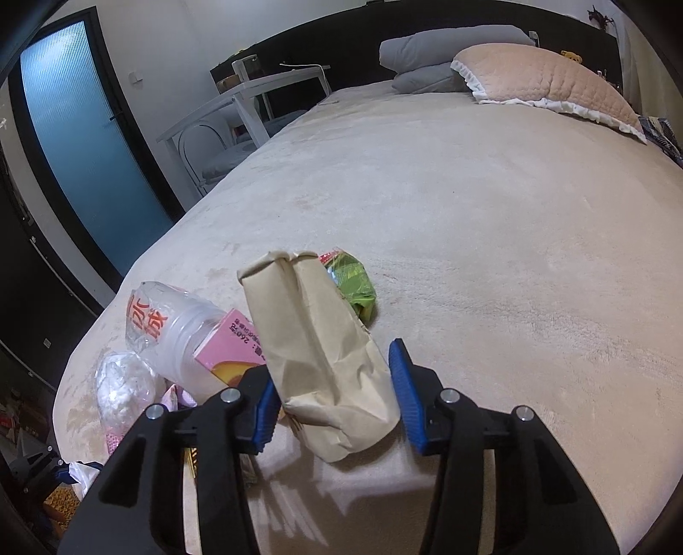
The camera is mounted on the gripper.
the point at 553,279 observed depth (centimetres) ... 13.8
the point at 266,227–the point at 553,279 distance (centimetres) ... 28.0
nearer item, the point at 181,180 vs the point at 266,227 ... point at 266,227
